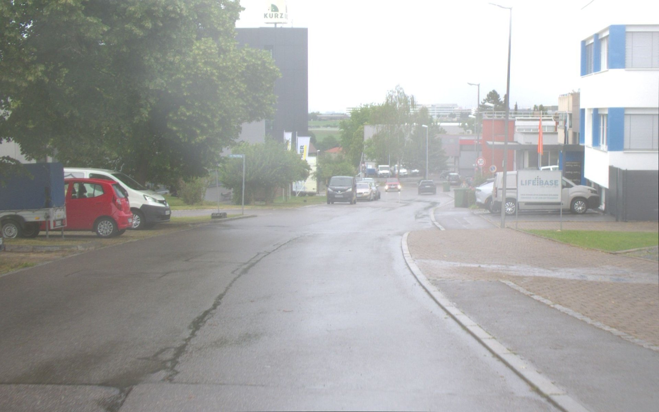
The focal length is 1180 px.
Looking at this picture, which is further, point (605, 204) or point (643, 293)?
point (605, 204)

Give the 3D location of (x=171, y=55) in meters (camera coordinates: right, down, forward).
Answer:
(-3.30, -3.08, 24.87)

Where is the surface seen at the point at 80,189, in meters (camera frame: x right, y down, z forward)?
(-6.37, -0.33, 30.36)

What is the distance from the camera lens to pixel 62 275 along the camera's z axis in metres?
19.8

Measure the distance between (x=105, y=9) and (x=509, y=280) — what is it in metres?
11.6

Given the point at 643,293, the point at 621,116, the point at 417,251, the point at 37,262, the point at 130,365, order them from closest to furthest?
1. the point at 130,365
2. the point at 643,293
3. the point at 37,262
4. the point at 417,251
5. the point at 621,116

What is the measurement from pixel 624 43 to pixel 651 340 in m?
35.9

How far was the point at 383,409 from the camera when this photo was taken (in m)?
8.07

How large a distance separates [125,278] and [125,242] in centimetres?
1090

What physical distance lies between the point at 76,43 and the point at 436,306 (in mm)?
13347

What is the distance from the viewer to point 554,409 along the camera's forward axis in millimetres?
8311

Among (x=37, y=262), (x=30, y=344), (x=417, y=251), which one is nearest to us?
(x=30, y=344)

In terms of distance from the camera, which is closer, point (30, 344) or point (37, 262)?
point (30, 344)

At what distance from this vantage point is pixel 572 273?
65.3 ft

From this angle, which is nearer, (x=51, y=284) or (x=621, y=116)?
(x=51, y=284)

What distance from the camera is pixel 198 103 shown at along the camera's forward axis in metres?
34.4

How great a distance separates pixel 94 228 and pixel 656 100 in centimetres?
2484

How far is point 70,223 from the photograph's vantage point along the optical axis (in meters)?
28.1

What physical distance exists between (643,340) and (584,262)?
34.9ft

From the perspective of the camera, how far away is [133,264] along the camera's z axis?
2185cm

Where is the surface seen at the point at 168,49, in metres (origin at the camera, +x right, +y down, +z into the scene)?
(-3.40, -3.23, 25.12)

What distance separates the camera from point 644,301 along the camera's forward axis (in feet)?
50.4

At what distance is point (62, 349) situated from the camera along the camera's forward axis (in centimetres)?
1085
